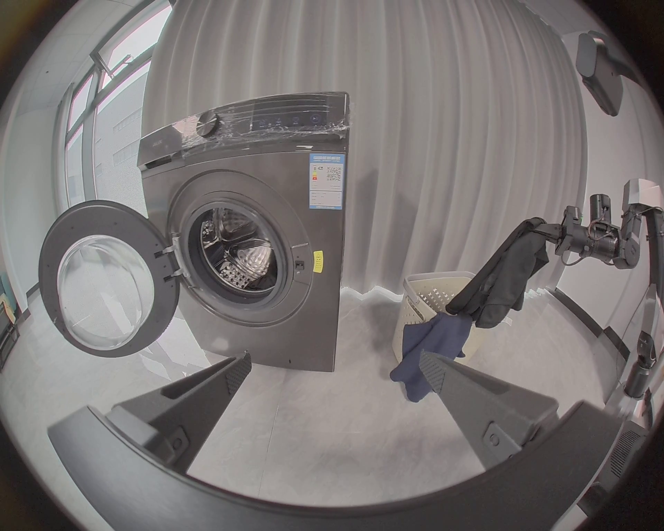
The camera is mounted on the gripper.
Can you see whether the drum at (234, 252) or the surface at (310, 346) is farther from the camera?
drum at (234, 252)
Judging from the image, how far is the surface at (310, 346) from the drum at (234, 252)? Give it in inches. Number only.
21.4
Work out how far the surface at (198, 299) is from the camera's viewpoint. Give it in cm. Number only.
51.2
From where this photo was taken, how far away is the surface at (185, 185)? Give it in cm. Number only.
34.4
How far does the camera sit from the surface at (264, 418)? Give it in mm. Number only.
457
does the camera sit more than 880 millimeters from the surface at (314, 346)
No
